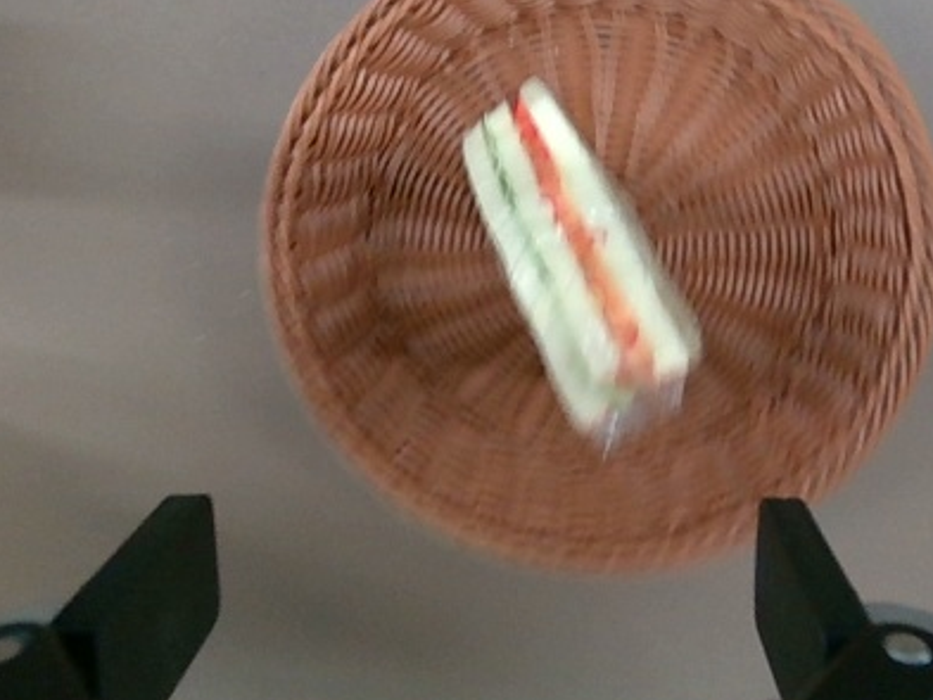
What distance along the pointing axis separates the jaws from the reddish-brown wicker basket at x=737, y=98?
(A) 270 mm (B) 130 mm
(A) 270 mm
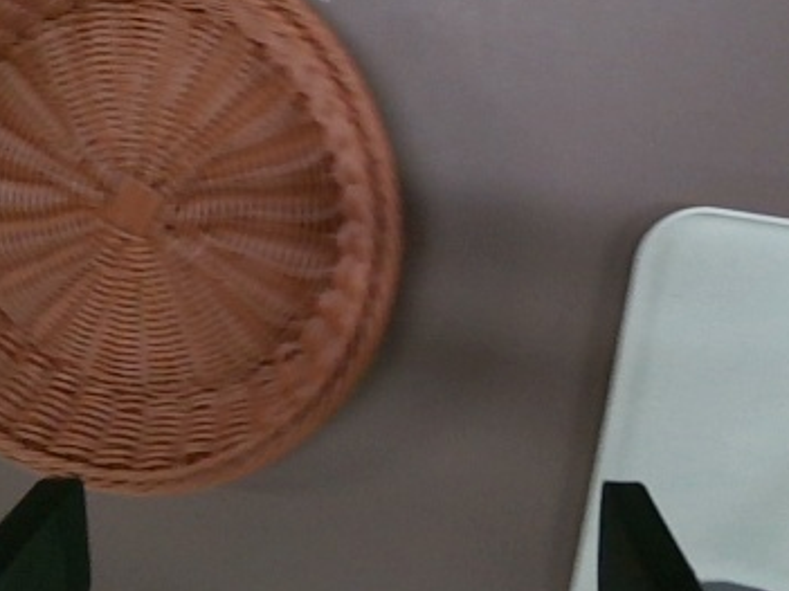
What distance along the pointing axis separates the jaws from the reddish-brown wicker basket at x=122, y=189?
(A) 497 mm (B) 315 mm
(B) 315 mm
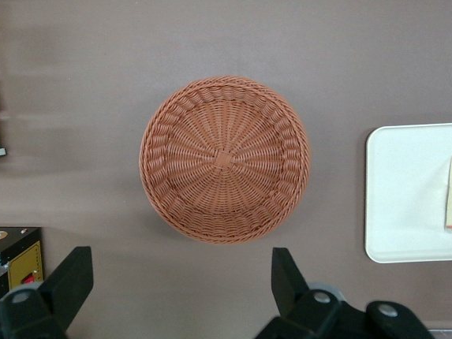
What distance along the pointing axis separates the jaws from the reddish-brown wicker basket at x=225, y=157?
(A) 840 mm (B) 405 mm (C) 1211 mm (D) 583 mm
(B) 405 mm
